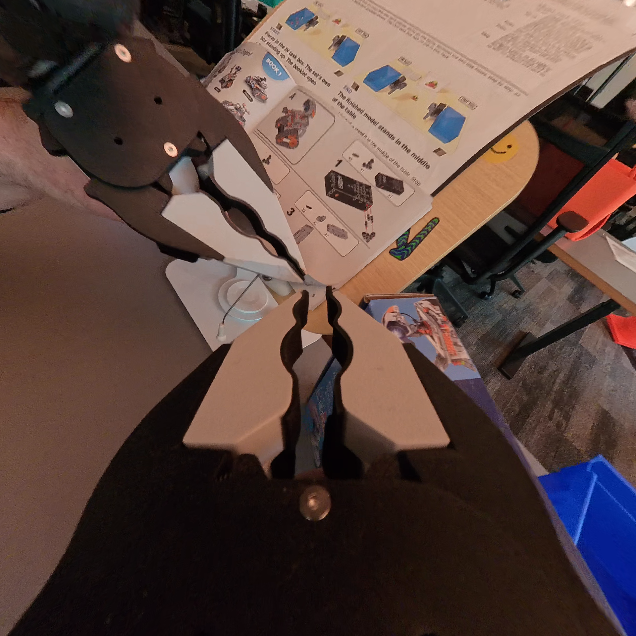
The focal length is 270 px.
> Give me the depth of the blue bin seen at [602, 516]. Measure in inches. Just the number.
13.3
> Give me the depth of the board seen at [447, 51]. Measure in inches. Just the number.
9.0
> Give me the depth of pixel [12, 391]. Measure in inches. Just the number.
10.5
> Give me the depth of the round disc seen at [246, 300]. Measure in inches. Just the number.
16.0
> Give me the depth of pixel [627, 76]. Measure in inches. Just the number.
156.0
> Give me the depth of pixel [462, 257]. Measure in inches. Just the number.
48.1
